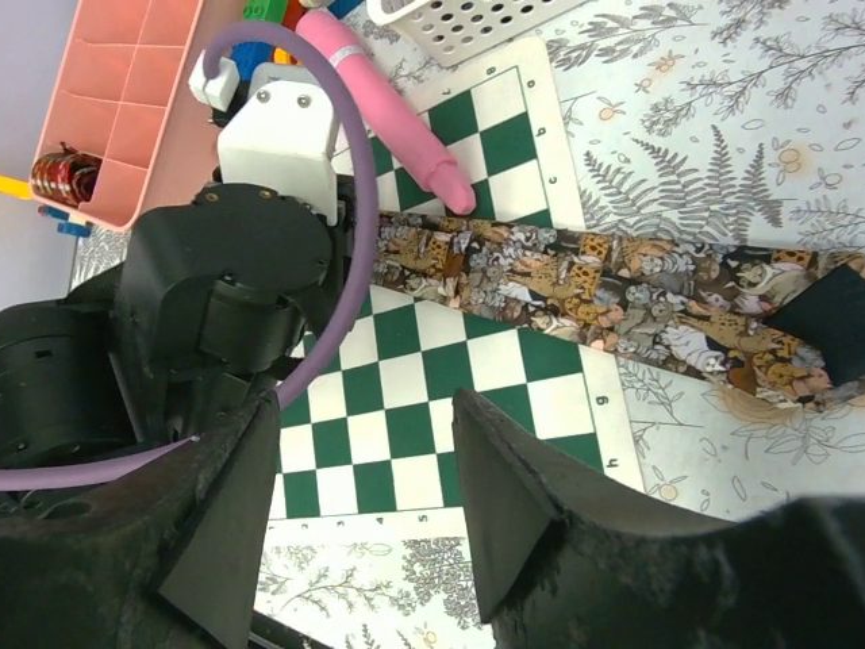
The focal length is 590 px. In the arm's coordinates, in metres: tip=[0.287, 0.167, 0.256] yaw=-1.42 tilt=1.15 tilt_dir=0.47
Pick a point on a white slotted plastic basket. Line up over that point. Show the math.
White slotted plastic basket: at (456, 27)
Going straight down, the gripper lands at: (610, 420)
Offset right in the picture ≈ -0.069 m
Offset up in the picture ≈ 0.266 m
Picture right, in the arm's axes = (cos(yaw), sin(yaw)) = (cos(-1.42), sin(-1.42)) = (0.150, -0.989)
Picture up, in the arm's axes = (-sin(yaw), cos(yaw)) = (0.989, 0.150)
Move = offset right × picture right + offset up × picture up = -0.069 × (0.150, -0.989) + 0.266 × (0.989, 0.150) = (0.253, 0.108) m
New position = tip + move = (0.287, 0.167) + (0.253, 0.108) = (0.540, 0.275) m
Length of the move = √(0.253² + 0.108²) = 0.275 m
Already lined up (within 0.02 m)? 0.275 ≥ 0.02, so no
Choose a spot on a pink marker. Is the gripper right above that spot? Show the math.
Pink marker: at (403, 134)
Going straight down, the gripper lands at: (610, 420)
Offset right in the picture ≈ -0.119 m
Offset up in the picture ≈ 0.207 m
Picture right, in the arm's axes = (cos(yaw), sin(yaw)) = (cos(-1.42), sin(-1.42)) = (0.150, -0.989)
Picture up, in the arm's axes = (-sin(yaw), cos(yaw)) = (0.989, 0.150)
Move = offset right × picture right + offset up × picture up = -0.119 × (0.150, -0.989) + 0.207 × (0.989, 0.150) = (0.187, 0.149) m
New position = tip + move = (0.287, 0.167) + (0.187, 0.149) = (0.474, 0.316) m
Length of the move = √(0.187² + 0.149²) = 0.239 m
Lined up (within 0.02 m)? 0.239 ≥ 0.02, so no
